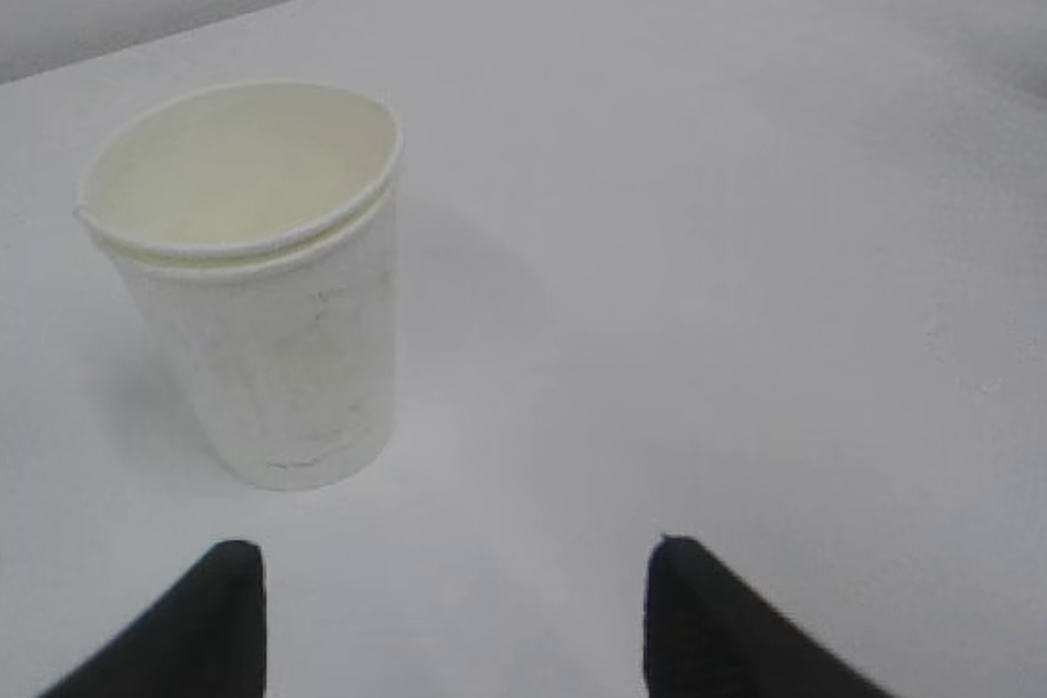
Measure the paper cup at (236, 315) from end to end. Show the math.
Actual size ≈ 10.2 cm
Edge pixels: (232, 471), (242, 85)
Apparent size = √((242 − 232)² + (471 − 85)²) = 386 px
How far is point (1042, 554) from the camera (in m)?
0.227
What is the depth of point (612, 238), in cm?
33.0
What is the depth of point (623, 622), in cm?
22.0
